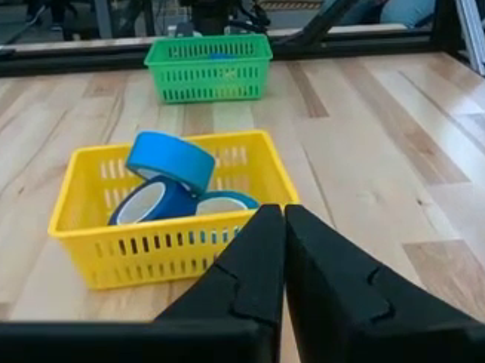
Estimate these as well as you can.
Q: What distance is the yellow basket from the camera at?
A. 13 cm B. 44 cm C. 30 cm D. 20 cm
A: C
Q: What distance is the blue tape roll seen at (163, 156) from the camera at?
A. 68 cm B. 7 cm C. 32 cm D. 15 cm
A: C
Q: Can I get the width of the blue tape roll seen at (163, 156)? A rough figure will do.
A: 3 cm
Q: Need the blue tape roll seen at (163, 156)'s length.
A. 8 cm B. 6 cm
A: B
Q: How far off is the yellow basket seen at (163, 249) from the blue tape roll seen at (163, 156)?
A. 1 cm B. 2 cm C. 4 cm D. 6 cm
A: D
